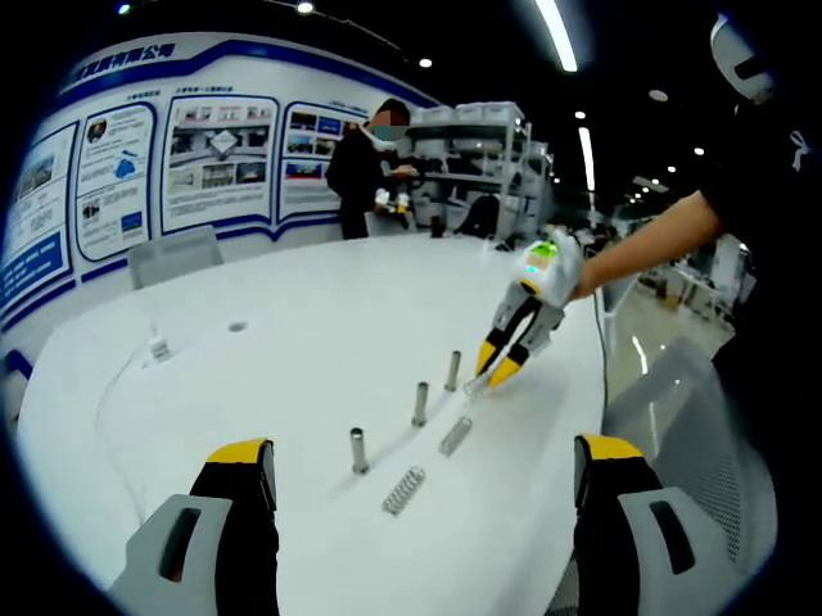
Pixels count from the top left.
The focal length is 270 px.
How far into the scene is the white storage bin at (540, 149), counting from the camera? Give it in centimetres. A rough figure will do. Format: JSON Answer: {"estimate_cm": 262}
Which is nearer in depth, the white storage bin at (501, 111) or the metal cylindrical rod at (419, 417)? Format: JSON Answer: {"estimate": "metal cylindrical rod"}
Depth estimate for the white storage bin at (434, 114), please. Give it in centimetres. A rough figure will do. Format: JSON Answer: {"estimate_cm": 225}
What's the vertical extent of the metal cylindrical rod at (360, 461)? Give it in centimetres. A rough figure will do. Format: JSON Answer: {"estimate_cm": 6}
